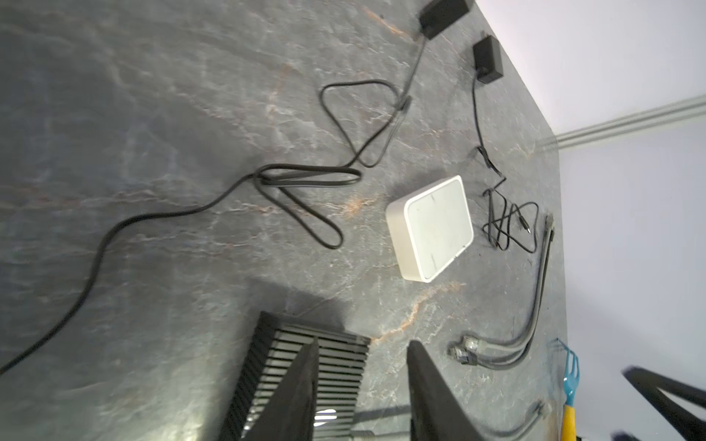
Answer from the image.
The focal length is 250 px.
[request] Determine whether the white box is narrower than 3.5 centimetres.
[reply] no
[request] Let me know the depth of the white box.
[reply] 22.2 centimetres
